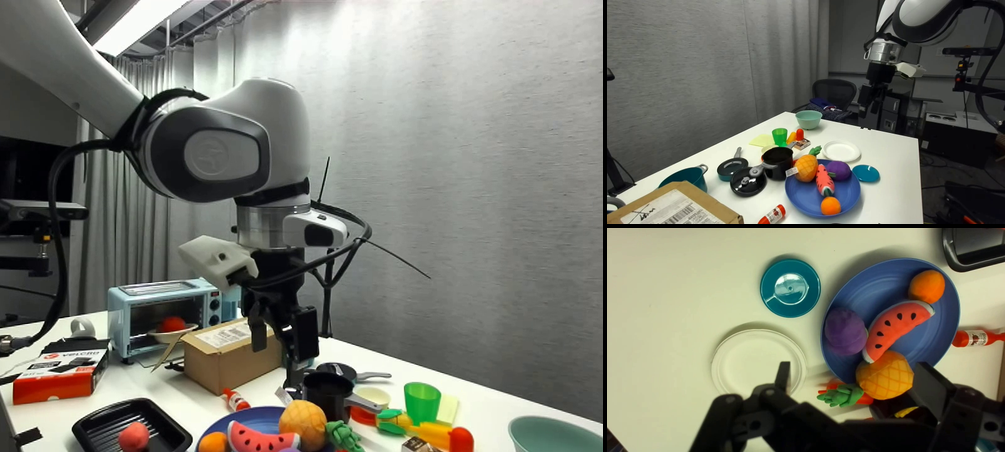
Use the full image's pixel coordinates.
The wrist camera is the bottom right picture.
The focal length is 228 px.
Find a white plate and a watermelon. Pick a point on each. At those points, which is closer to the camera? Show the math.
White plate: at (752, 361), depth: about 43.7 cm
Watermelon: at (896, 329), depth: about 38.3 cm
Comparison: 38.3 < 43.7
Answer: watermelon
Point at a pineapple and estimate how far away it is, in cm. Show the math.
Position in the image: (885, 375)
Edges: (860, 387), (909, 365)
Apparent span = sqrt((909 - 860)^2 + (387 - 365)^2) = 54 px
Actual span: about 9.5 cm
Depth = focal length * actual span / apparent span = 228 * 9.5 / 54 = 40.1 cm
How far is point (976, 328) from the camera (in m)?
0.465
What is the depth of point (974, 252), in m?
0.390
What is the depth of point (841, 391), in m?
0.425
